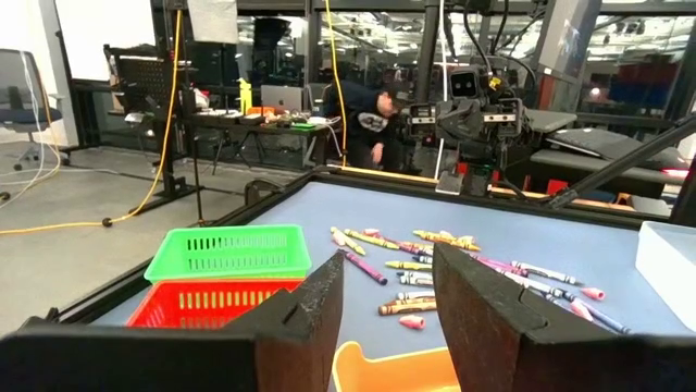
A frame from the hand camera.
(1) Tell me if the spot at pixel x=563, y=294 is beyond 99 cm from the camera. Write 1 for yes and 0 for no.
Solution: 0
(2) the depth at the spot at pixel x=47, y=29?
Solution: approx. 352 cm
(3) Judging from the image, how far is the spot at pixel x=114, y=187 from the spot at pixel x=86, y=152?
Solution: approx. 143 cm
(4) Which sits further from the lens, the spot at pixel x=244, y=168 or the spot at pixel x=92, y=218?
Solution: the spot at pixel x=244, y=168
